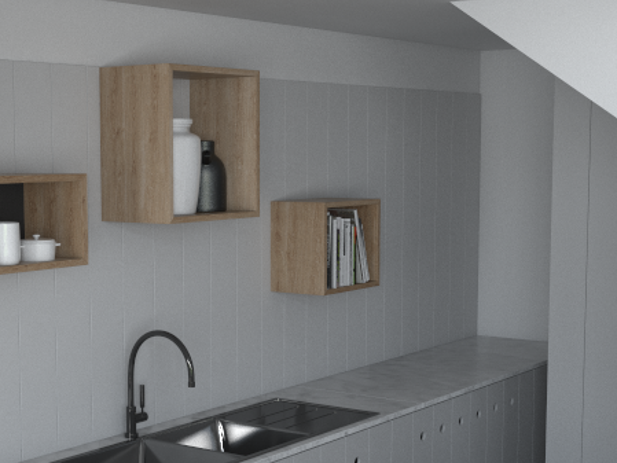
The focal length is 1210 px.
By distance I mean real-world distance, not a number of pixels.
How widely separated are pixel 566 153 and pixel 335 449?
5.44 feet

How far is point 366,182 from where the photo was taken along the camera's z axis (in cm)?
517

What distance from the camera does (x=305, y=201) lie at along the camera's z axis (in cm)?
458

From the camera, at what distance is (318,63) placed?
485 centimetres

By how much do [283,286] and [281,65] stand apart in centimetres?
84

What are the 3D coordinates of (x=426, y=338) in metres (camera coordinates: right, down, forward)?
(0.55, 0.50, 5.68)

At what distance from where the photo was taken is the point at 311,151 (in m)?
4.81

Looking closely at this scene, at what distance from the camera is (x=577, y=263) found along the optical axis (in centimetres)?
490

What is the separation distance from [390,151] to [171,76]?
72.7 inches

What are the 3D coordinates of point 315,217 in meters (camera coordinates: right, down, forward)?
(0.02, -0.05, 4.49)

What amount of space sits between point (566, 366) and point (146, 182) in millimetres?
2084

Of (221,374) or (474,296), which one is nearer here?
(221,374)

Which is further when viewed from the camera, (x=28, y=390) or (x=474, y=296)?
(x=474, y=296)

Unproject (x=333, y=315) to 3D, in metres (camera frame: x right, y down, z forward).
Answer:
(0.10, 0.35, 5.00)

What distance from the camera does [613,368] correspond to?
4.84 metres

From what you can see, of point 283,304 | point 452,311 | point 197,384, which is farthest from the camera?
point 452,311

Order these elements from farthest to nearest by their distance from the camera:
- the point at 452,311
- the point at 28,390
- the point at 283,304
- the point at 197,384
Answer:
the point at 452,311, the point at 283,304, the point at 197,384, the point at 28,390

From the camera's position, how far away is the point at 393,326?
5.42m

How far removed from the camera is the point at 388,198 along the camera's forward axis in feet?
17.5

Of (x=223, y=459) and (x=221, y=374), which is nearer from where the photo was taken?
(x=223, y=459)

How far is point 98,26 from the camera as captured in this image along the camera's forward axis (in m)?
3.81

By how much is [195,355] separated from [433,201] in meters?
1.81

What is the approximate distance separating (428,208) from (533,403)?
1008 mm
